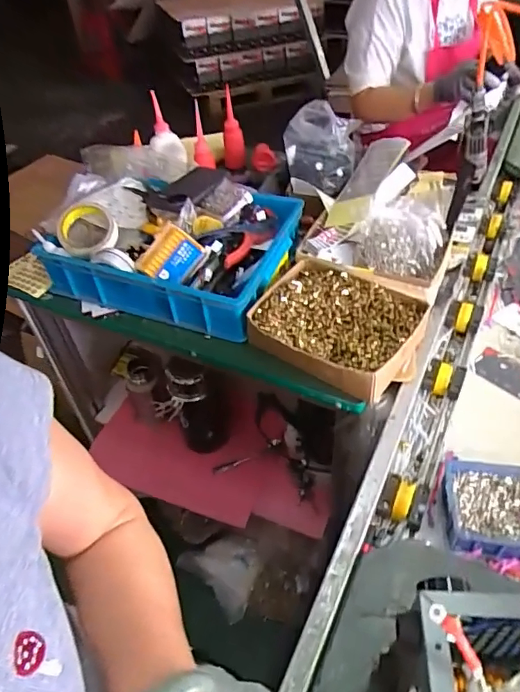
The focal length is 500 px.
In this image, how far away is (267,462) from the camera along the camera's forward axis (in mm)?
1041

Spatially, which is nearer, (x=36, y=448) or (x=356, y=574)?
(x=36, y=448)

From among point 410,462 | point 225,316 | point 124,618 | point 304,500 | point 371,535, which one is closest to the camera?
point 124,618

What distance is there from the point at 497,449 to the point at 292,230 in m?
0.455

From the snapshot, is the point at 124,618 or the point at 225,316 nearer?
the point at 124,618

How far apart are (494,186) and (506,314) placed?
1.256 ft

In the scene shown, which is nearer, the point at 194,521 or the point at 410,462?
the point at 410,462

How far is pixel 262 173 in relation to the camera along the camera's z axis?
1.098 metres

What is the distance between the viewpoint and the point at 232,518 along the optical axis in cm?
98.9

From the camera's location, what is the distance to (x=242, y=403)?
1.008m

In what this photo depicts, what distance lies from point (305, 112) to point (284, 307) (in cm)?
44.1

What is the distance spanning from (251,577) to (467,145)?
1.063 metres

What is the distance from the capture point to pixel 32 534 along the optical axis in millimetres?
282

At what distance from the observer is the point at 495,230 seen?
100.4 centimetres

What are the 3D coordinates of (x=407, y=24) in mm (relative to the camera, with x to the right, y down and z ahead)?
(372, -810, 1261)

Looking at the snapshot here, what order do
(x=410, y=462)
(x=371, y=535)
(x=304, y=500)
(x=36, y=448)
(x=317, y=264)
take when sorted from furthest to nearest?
(x=304, y=500), (x=317, y=264), (x=410, y=462), (x=371, y=535), (x=36, y=448)

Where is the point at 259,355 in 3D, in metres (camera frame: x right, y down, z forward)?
(0.000, 0.014, 0.727)

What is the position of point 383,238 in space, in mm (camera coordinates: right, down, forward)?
(200, -175, 812)

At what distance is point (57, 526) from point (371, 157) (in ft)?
2.814

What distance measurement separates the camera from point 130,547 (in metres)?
0.397

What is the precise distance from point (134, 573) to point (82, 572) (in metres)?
0.041

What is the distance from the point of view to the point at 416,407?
2.309 feet

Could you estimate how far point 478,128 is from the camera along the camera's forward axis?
3.089 ft
